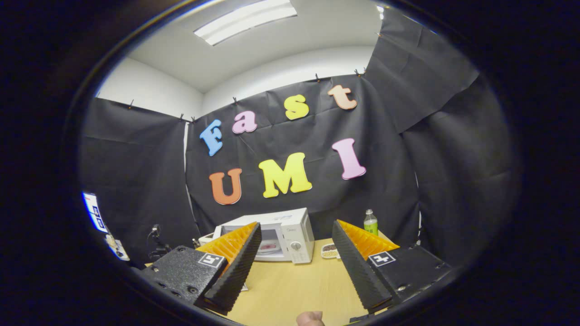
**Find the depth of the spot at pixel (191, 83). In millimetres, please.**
Estimated at 1460 mm.

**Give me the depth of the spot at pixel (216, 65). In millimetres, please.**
It's 1367 mm away.

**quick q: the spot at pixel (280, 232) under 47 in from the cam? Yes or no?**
yes

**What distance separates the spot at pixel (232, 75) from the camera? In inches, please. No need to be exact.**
Somewhere near 64 in.

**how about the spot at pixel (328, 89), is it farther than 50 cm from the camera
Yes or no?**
yes

